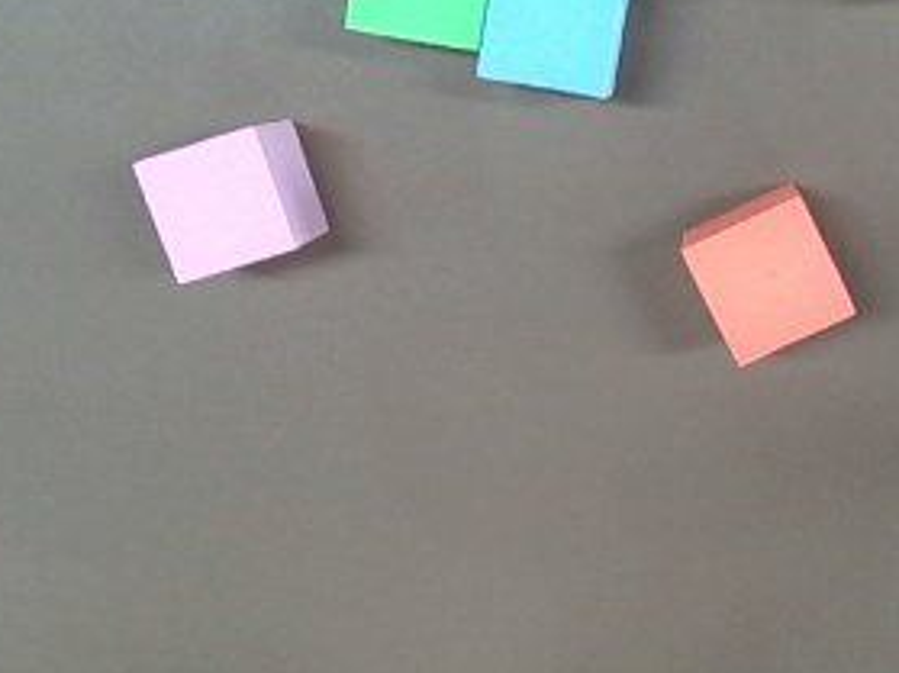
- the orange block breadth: 6.0 centimetres
